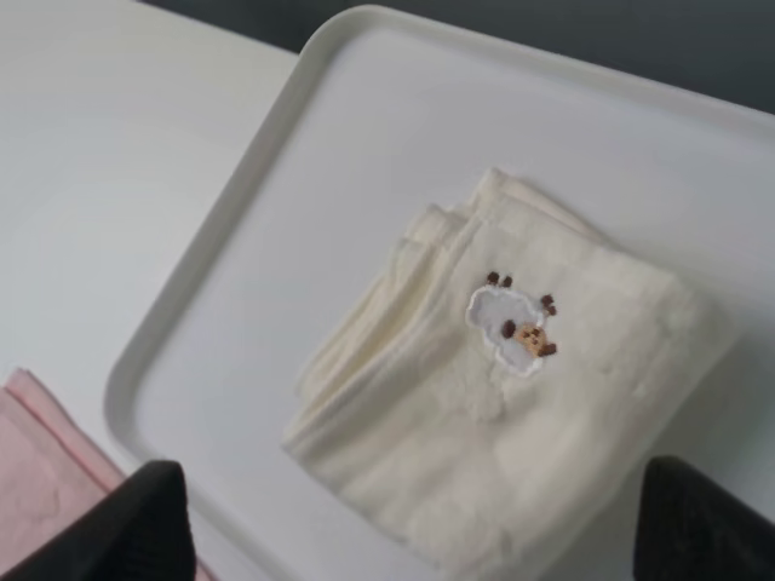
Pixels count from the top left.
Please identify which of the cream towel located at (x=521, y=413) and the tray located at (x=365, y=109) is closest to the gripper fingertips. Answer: The cream towel
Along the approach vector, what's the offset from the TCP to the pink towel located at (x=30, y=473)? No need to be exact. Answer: 0.24m
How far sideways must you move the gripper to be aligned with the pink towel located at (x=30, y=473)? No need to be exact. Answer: Left: 0.19m
